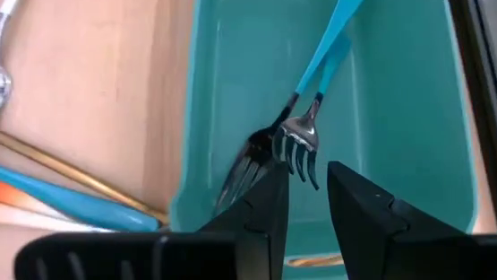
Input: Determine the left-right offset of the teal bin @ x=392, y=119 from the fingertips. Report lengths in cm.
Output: Right 6.6 cm
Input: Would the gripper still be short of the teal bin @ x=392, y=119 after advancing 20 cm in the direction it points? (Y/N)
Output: N
